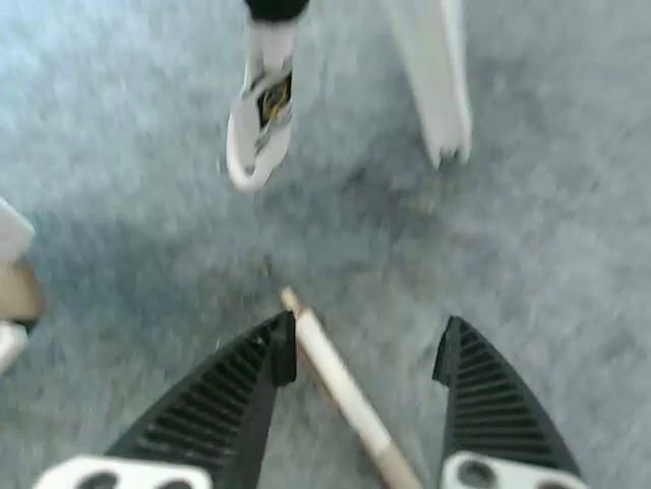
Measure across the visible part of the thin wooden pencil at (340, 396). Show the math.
Real size: about 1.3 cm
Edge pixels: (331, 402), (357, 386)
Size in pixels = sqrt((357 - 331)^2 + (402 - 386)^2) = 31 px
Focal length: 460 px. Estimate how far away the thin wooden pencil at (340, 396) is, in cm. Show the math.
Depth = focal length * real size / size in pixels = 460 * 1.3 / 31 = 19.3 cm
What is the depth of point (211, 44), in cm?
23.8
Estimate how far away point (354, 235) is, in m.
0.22
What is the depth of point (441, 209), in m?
0.23
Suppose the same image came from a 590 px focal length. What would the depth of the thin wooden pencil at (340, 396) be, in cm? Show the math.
Depth = focal length * real size / size in pixels = 590 * 1.3 / 31 = 24.7 cm
